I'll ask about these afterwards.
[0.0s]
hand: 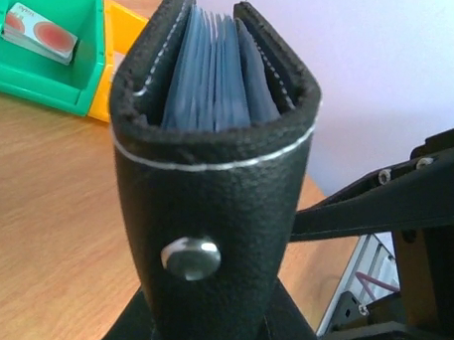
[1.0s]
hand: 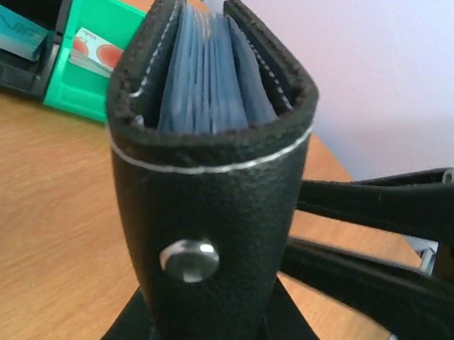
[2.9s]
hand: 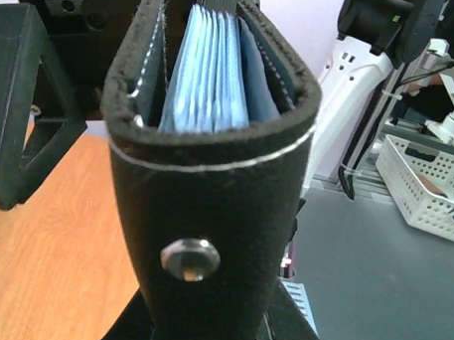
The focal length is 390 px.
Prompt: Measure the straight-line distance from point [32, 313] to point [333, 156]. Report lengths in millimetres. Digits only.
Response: 635

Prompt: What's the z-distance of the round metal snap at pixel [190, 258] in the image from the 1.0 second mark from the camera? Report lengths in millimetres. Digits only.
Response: 49

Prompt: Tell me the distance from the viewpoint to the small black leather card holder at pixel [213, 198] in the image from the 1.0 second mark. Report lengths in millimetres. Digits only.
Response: 45

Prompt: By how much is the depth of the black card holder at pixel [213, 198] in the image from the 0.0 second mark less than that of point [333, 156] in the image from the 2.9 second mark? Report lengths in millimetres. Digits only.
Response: 798

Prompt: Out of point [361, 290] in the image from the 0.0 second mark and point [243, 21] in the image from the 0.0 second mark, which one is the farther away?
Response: point [361, 290] in the image from the 0.0 second mark

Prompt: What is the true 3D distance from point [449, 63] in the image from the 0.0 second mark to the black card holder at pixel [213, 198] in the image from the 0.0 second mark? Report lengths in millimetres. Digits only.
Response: 710

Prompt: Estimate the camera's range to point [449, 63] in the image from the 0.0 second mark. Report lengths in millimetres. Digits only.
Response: 629

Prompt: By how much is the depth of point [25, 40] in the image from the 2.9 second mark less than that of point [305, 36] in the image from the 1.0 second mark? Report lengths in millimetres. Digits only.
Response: 620

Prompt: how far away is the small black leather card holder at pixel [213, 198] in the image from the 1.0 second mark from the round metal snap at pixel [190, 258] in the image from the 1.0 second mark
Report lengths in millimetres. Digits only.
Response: 9

